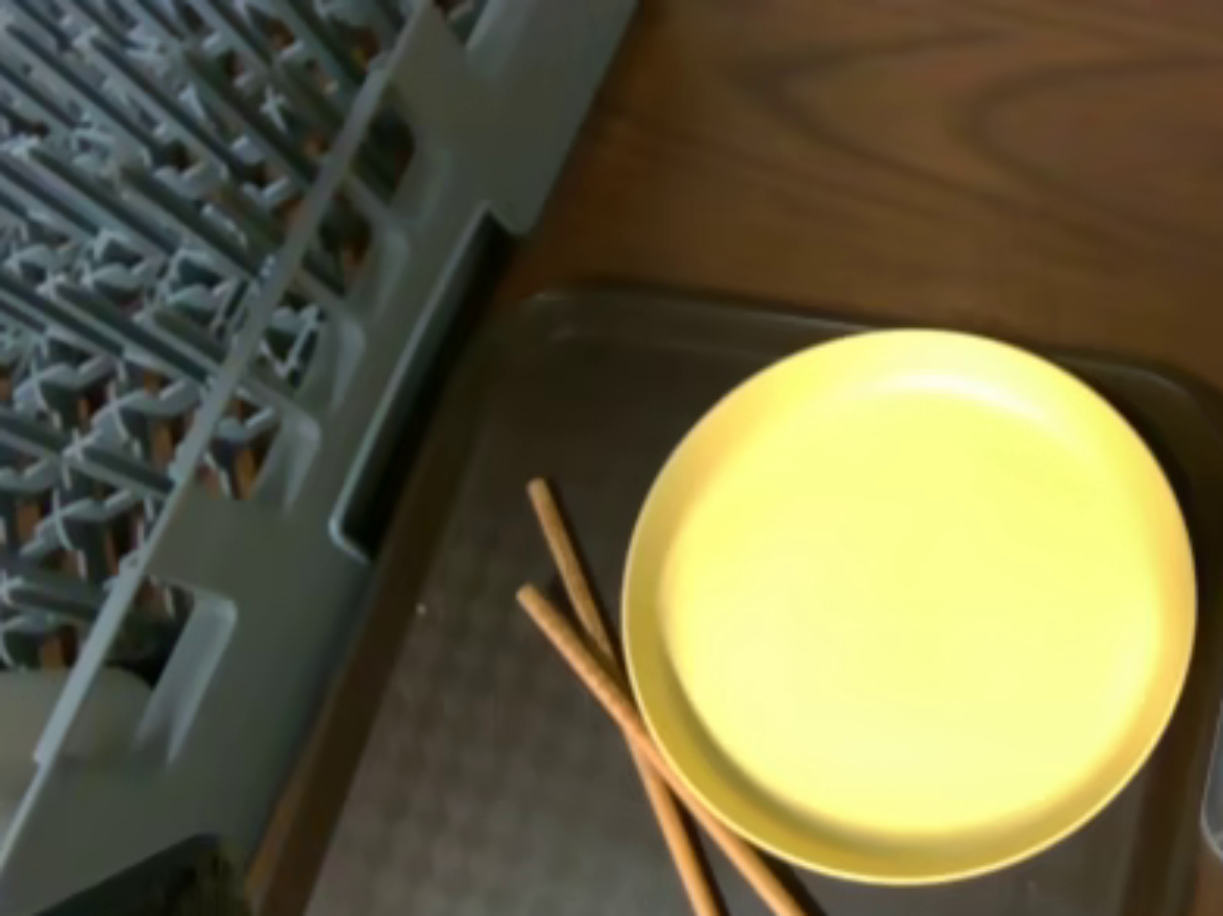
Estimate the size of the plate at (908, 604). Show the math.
True size ≈ 18.6 cm
Edge pixels: (624, 608), (1193, 608)
Apparent size = 1193 - 624 = 569 px
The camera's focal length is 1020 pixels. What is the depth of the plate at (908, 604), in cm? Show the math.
Depth = focal length * true size / apparent size = 1020 * 18.6 / 569 = 33.3 cm
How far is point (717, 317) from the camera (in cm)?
40.0
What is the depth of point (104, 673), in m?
0.318
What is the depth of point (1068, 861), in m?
0.313
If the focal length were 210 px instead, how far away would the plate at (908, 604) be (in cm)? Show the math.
Depth = focal length * true size / apparent size = 210 * 18.6 / 569 = 6.9 cm
